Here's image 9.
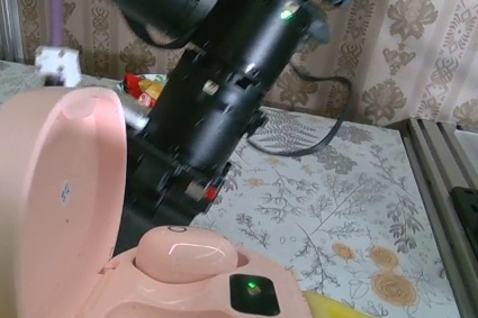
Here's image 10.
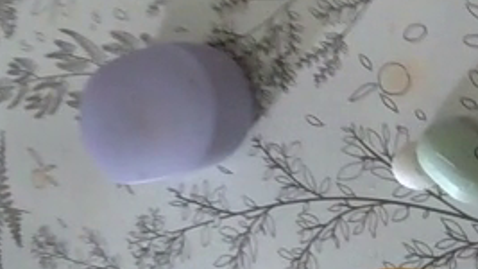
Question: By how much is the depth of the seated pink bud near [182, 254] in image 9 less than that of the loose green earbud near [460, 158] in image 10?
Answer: 80 mm

